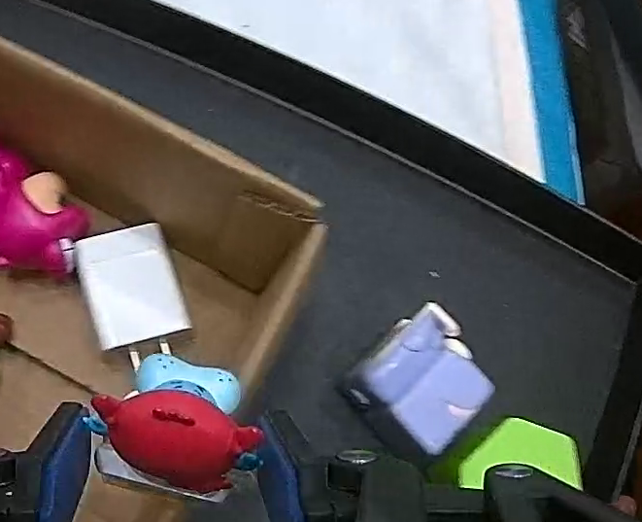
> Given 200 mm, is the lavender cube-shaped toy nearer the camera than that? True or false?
False.
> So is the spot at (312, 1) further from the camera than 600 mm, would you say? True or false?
False.
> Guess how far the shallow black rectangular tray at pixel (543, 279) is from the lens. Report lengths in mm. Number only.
358
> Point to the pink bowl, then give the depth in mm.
Not in this picture.
